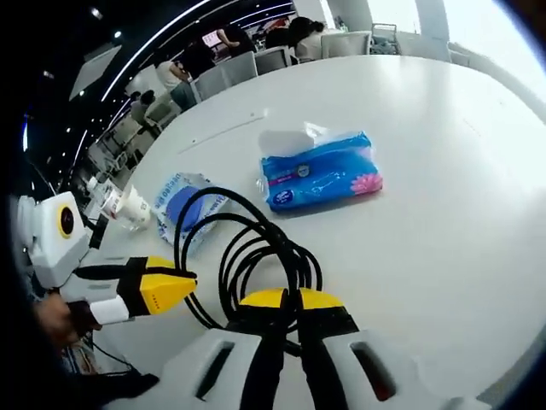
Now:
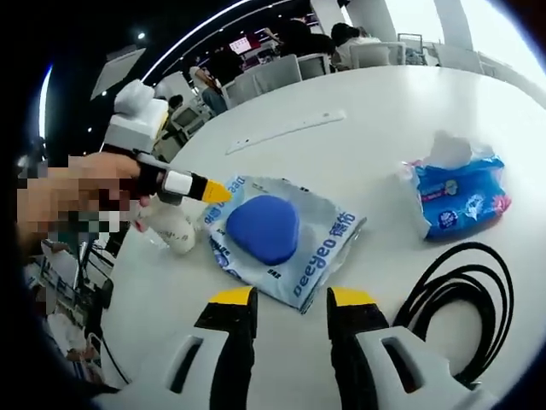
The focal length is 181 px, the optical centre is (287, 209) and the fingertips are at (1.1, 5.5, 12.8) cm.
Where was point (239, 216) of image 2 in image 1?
[171, 201]
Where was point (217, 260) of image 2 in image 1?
[159, 232]
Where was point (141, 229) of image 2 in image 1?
[115, 217]
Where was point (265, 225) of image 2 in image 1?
[183, 206]
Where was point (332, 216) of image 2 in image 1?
[217, 198]
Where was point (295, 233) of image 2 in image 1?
[196, 212]
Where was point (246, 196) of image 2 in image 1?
[179, 187]
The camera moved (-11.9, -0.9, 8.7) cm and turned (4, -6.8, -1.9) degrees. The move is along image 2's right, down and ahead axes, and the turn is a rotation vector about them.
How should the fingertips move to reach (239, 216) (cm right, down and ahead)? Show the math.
In image 1: (171, 201)
Lens distortion: too large to triangulate
Estimated depth ≈ 22.7 cm
Right of the camera ≈ -6.2 cm
Down from the camera ≈ 1.0 cm
From the fingertips = (right, down, depth) - fingertips = (-6.2, 1.0, 22.7) - (1.1, 5.5, 12.8) = (-7.3, -4.5, 9.9) cm
Between the fingers? no
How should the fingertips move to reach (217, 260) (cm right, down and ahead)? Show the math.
In image 1: (159, 232)
Lens distortion: too large to triangulate
Estimated depth ≈ 20.4 cm
Right of the camera ≈ -8.5 cm
Down from the camera ≈ 6.4 cm
From the fingertips = (right, down, depth) - fingertips = (-8.5, 6.4, 20.4) - (1.1, 5.5, 12.8) = (-9.6, 0.9, 7.6) cm
Between the fingers? no
